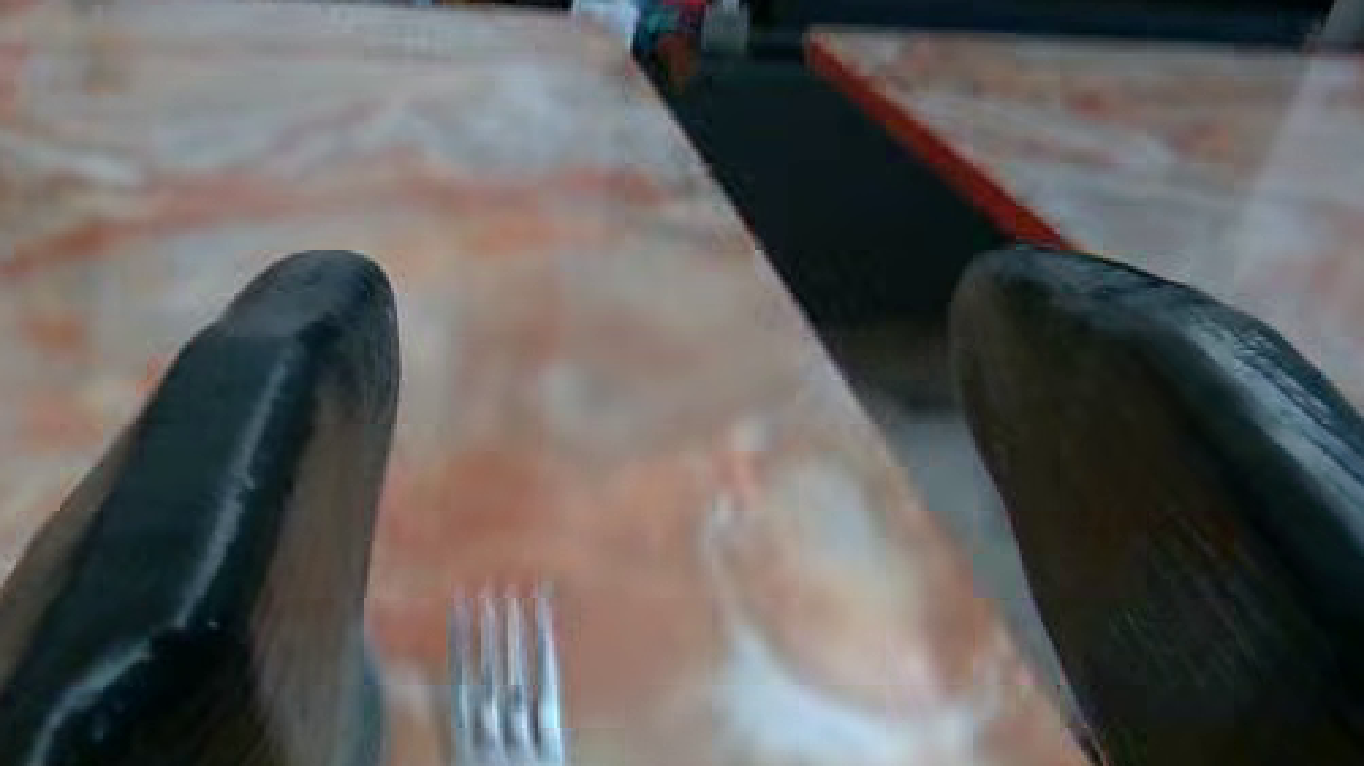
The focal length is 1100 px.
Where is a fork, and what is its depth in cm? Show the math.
Position in the image: (512, 748)
Edges: (451, 764), (565, 762)
Size in pixels = √((565 - 451)² + (764 - 762)²) = 114 px
Physical size ≈ 2.3 cm
Distance = focal length · physical size / size in pixels = 1100 · 2.3 / 114 = 22.2 cm
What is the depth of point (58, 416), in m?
0.318
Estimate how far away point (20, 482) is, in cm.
29.0
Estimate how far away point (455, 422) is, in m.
0.330
